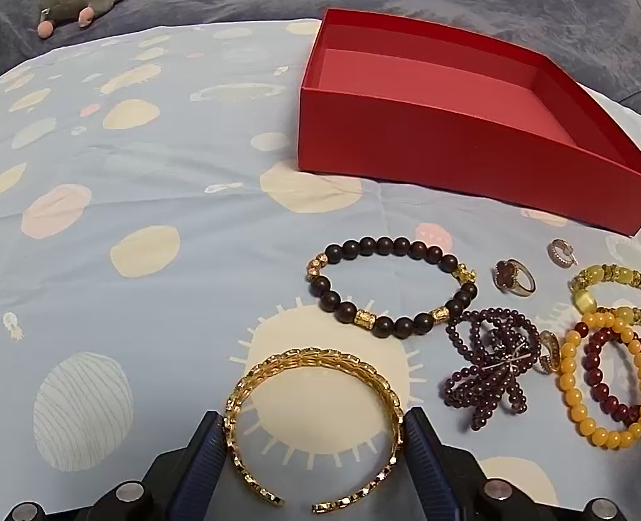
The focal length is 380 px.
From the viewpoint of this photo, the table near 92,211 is 18.3 centimeters away.
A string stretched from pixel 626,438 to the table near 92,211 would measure 28.5 centimeters.
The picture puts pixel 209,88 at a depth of 28.4 centimeters.
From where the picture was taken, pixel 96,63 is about 35.9 centimeters away.
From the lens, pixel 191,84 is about 29.1 centimeters away.
